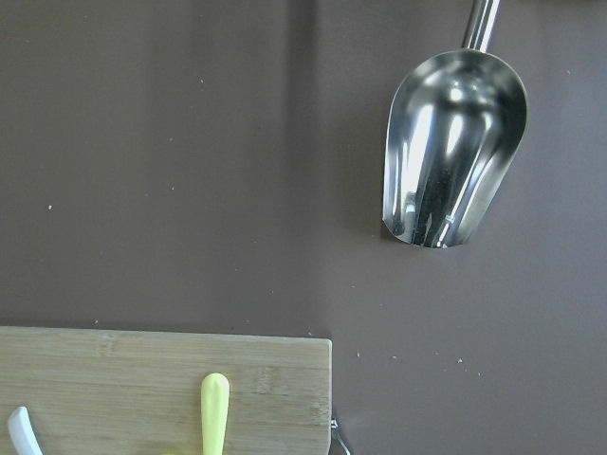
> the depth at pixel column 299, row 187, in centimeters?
about 36.5 cm
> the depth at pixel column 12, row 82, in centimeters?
about 39.4 cm
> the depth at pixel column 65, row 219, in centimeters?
about 38.6 cm
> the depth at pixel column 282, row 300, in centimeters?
about 36.4 cm
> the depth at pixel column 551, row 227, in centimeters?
about 34.3 cm
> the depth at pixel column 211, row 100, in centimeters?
about 37.5 cm
